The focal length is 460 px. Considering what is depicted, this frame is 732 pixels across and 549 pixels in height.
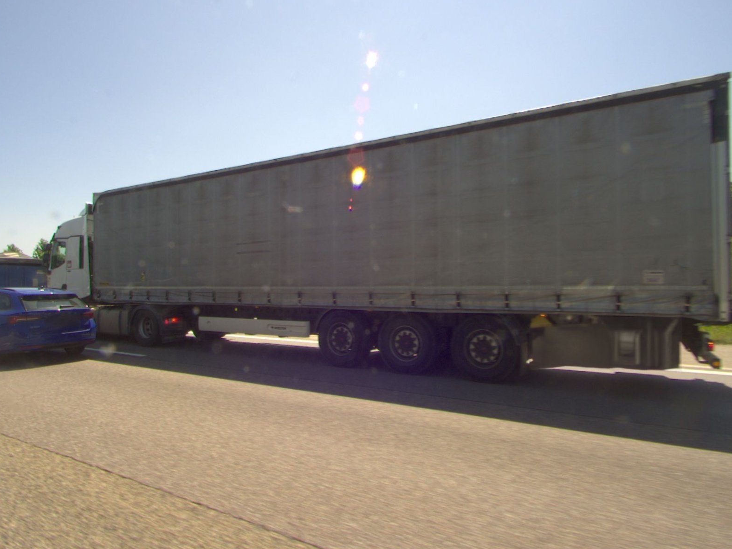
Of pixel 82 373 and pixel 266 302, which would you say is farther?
pixel 266 302

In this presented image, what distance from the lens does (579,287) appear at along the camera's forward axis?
6.49 meters

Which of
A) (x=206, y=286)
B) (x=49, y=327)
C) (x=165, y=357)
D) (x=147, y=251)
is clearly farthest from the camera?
(x=147, y=251)

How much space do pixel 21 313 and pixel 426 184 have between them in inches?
303

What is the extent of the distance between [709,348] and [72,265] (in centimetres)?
1454

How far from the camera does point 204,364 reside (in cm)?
855

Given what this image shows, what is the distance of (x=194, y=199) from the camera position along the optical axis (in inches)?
402

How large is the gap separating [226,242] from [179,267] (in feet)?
5.38

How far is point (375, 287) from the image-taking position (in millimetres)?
7993

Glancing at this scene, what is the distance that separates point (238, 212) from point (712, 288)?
8013 mm

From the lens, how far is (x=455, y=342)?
9203mm

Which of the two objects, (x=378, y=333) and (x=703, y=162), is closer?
(x=703, y=162)

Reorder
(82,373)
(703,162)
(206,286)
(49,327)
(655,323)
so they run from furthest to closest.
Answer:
(206,286)
(49,327)
(82,373)
(655,323)
(703,162)

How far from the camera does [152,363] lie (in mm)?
8633

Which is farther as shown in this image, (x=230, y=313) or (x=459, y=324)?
(x=230, y=313)

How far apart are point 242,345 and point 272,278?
10.4 ft

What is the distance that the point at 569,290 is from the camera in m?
6.59

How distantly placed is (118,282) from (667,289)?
11778mm

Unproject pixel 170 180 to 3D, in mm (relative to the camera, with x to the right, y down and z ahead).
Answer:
(-4700, -2162, 10651)

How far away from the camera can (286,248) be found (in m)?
8.96

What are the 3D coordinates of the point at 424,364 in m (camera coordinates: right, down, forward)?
(0.95, 1.42, 7.59)

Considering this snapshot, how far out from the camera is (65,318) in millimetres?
8532

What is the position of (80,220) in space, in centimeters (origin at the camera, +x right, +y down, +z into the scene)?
(-840, -153, 1289)
